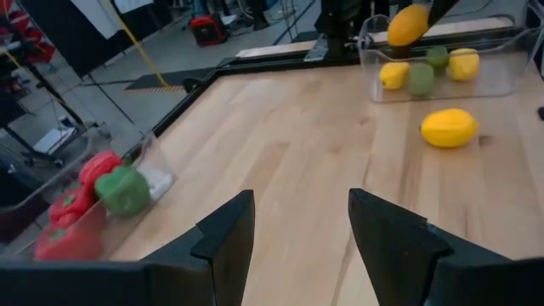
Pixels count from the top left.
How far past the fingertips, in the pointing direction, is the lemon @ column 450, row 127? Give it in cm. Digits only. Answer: 26.3
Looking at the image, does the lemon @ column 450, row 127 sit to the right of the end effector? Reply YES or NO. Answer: YES
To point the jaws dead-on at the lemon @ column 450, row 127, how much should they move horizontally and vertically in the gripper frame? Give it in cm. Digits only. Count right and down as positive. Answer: 22.6, 3.4
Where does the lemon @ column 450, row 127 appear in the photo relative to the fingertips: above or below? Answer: above
